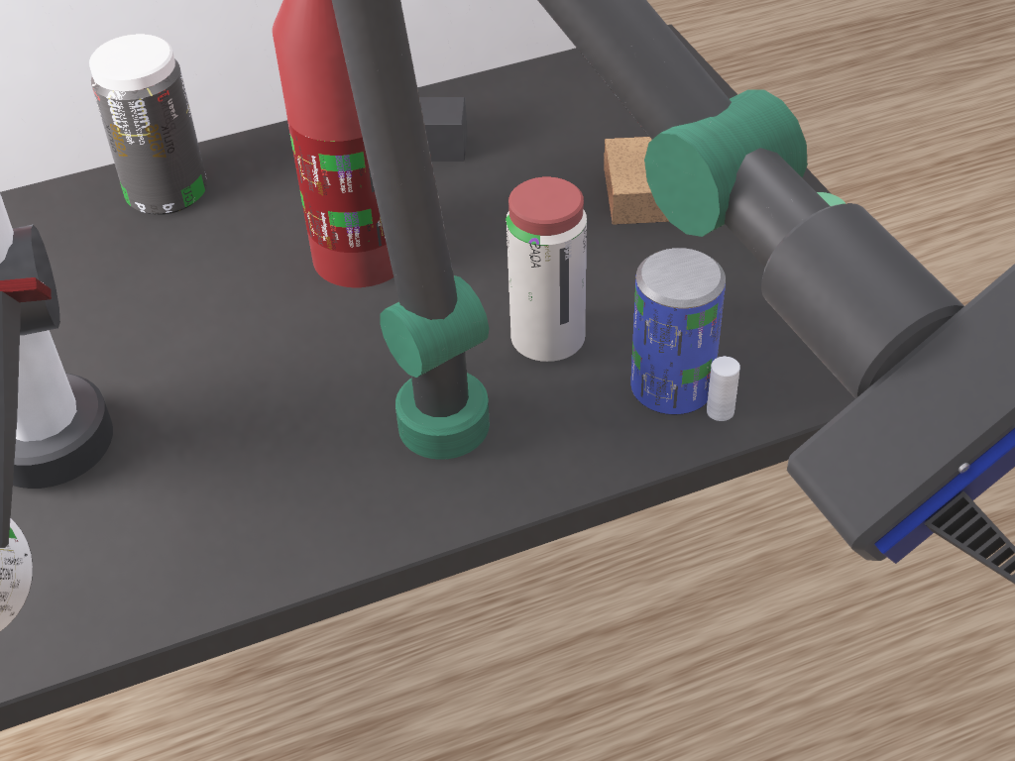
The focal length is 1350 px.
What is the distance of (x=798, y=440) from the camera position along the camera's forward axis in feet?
3.443

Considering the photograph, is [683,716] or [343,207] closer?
[343,207]

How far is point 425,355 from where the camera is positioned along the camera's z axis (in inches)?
37.48

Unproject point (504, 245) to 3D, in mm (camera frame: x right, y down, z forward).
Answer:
(-3, -122, 1214)

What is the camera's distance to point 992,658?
171.4 cm

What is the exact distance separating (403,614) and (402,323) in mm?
914

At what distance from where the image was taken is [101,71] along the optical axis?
115.9 cm

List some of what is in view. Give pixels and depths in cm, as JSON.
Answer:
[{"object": "cylinder", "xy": [723, 388], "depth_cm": 102.9}, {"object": "jar", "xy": [148, 123], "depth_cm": 118.3}]

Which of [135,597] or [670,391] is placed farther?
[670,391]

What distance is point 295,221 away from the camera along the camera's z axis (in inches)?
49.10

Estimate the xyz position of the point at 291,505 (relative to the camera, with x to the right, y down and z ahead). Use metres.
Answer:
(-0.161, 0.094, 1.010)

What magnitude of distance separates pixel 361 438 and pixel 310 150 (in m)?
0.236

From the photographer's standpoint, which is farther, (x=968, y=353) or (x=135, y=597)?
(x=135, y=597)

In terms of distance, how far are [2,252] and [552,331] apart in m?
0.414

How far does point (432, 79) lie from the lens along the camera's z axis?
1.699 metres

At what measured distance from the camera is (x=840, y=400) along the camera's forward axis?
106.7 centimetres

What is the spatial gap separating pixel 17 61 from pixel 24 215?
298 mm

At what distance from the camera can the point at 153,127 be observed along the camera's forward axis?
118.7 cm
